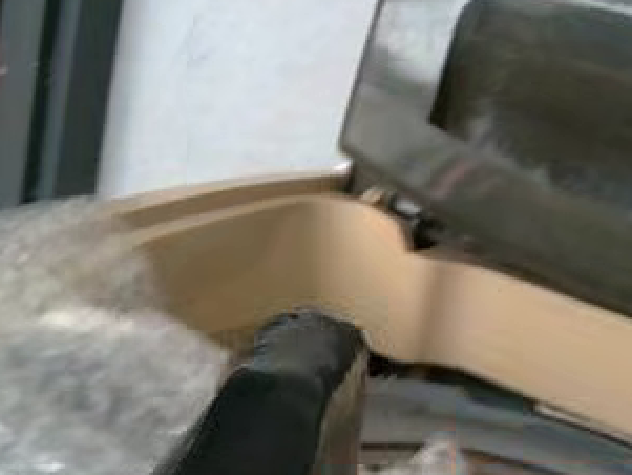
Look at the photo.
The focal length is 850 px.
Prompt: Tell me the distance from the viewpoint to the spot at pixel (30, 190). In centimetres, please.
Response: The z-distance from the camera to the spot at pixel (30, 190) is 88.1 cm.

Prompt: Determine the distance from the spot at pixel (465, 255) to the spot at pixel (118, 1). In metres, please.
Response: The segment joining the spot at pixel (465, 255) and the spot at pixel (118, 1) has a length of 0.481 m.

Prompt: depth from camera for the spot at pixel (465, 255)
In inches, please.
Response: The spot at pixel (465, 255) lies at roughly 20.7 in from the camera.

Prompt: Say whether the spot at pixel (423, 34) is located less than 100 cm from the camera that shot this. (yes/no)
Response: Yes

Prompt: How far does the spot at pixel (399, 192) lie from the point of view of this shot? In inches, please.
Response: The camera sees the spot at pixel (399, 192) at a depth of 21.3 in.

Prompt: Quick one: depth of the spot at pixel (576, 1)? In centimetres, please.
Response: The camera sees the spot at pixel (576, 1) at a depth of 47.8 cm.

